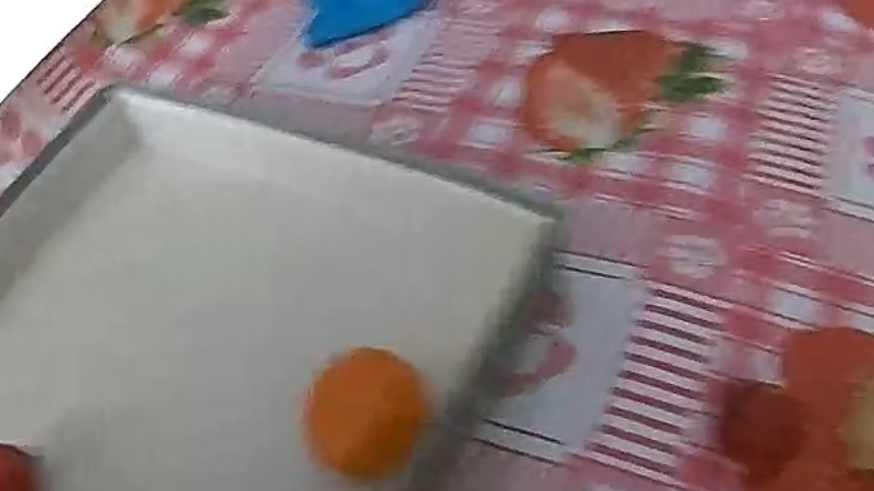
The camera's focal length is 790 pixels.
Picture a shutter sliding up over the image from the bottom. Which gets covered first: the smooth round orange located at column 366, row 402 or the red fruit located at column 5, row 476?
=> the red fruit
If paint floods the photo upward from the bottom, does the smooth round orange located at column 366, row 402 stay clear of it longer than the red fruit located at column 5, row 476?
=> yes
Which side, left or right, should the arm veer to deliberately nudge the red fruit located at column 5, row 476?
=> left
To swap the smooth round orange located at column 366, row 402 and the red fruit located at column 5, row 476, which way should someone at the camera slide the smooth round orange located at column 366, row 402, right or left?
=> left
